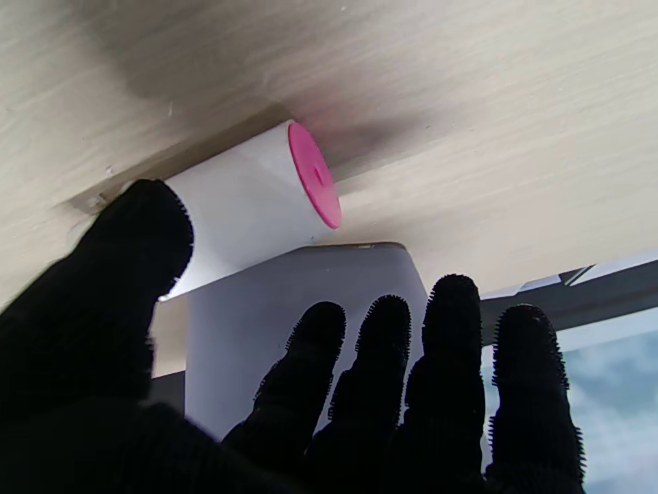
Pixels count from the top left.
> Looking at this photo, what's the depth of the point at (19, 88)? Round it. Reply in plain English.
About 11 cm.
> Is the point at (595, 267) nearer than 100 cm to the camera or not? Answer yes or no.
Yes
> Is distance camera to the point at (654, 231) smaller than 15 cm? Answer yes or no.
No
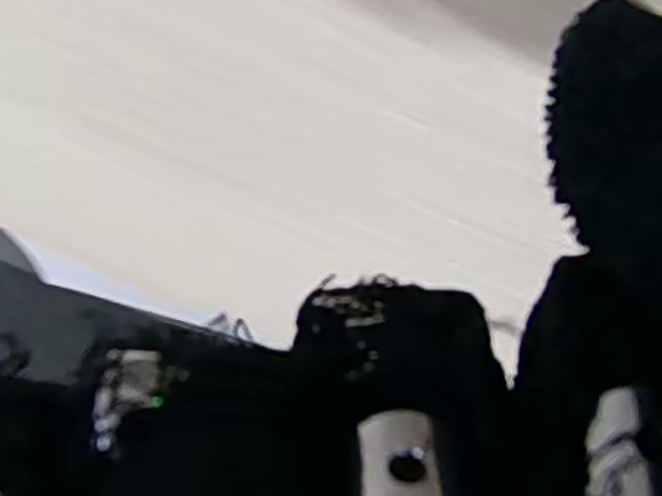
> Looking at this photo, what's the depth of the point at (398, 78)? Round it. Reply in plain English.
About 14 cm.
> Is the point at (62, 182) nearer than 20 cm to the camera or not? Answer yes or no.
No
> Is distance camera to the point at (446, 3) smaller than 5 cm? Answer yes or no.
No
